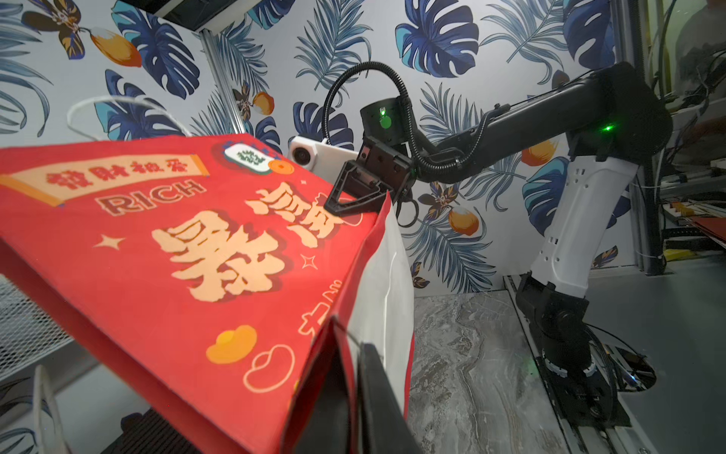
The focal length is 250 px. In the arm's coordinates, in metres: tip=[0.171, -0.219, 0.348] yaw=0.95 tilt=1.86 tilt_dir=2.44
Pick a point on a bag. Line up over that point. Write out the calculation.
Bag: at (177, 246)
Where the gripper would land: (358, 358)
Error right in the picture ≈ -0.080 m
Error up in the picture ≈ 0.040 m
Picture right, in the arm's axes = (cos(yaw), sin(yaw)) = (cos(0.95), sin(0.95)) = (0.582, 0.813)
Picture up, in the arm's axes = (-sin(yaw), cos(yaw)) = (-0.813, 0.582)
Move = error right × picture right + error up × picture up = -0.080 × (0.582, 0.813) + 0.040 × (-0.813, 0.582) = (-0.079, -0.042) m
Goal = tip + move = (0.171, -0.219) + (-0.079, -0.042) = (0.092, -0.261) m
Distance to move = √((-0.079)² + (-0.042)²) = 0.089 m
Lined up to begin with (within 0.02 m)? 0.089 ≥ 0.02, so no
